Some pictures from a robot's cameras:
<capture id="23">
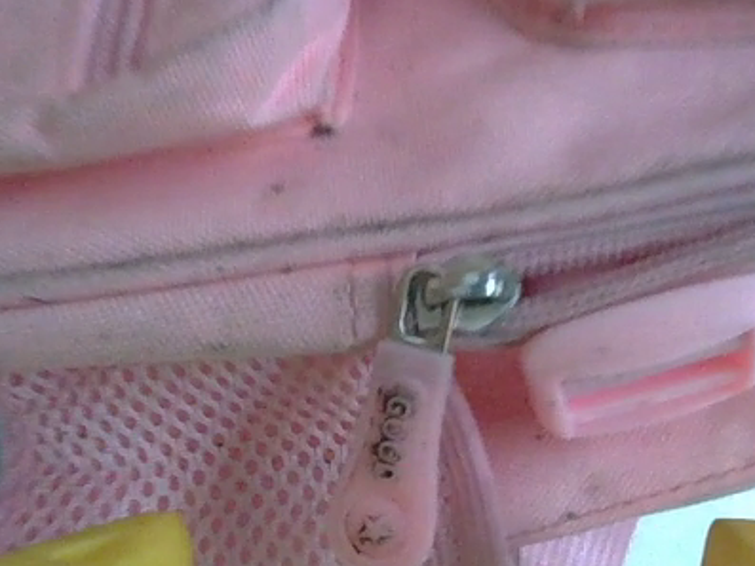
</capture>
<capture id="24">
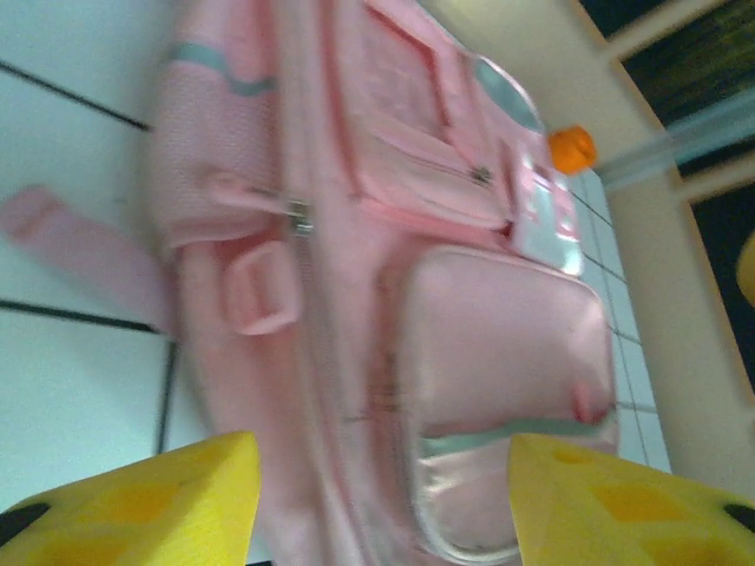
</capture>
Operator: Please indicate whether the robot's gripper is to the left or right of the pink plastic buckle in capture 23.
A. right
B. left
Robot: B
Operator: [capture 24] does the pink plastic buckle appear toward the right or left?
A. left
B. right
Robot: A
